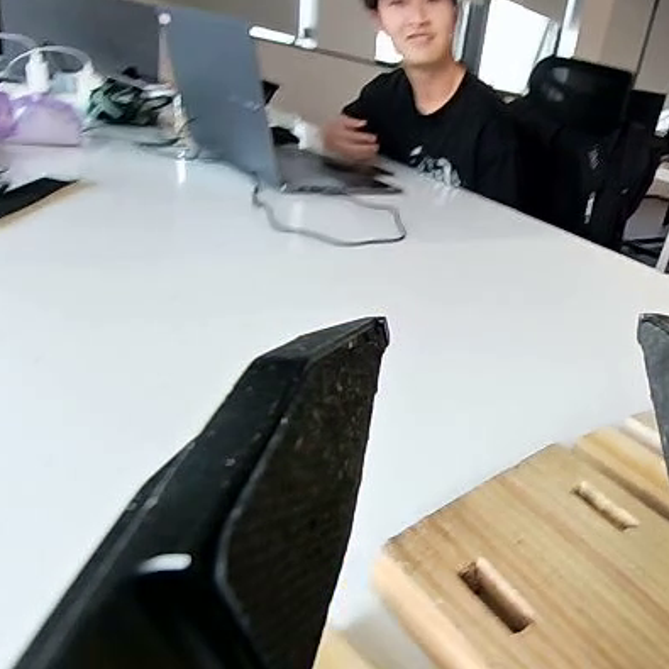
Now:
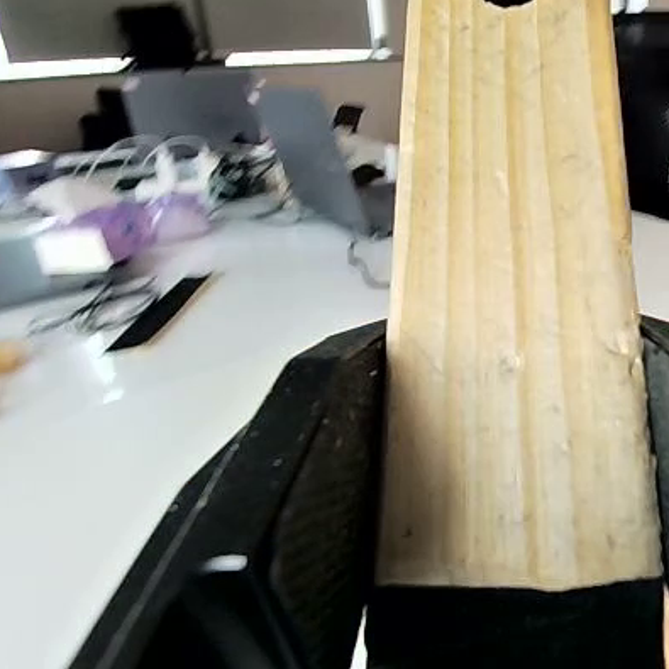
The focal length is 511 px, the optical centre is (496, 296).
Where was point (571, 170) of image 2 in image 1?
moved
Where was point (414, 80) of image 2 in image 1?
moved
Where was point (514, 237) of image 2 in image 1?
moved
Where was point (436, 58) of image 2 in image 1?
moved
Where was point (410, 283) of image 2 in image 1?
moved
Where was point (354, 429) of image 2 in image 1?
on the gripper
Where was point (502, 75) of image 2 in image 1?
out of view
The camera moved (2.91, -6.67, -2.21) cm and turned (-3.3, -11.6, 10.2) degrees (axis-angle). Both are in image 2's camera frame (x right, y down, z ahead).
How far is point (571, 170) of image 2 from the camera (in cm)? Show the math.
Match in image 1: it moved, so can't triangulate
Estimated depth ≈ 9.0 cm
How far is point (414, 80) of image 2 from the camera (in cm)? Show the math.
Match in image 1: it moved, so can't triangulate
Estimated depth ≈ 9.8 cm
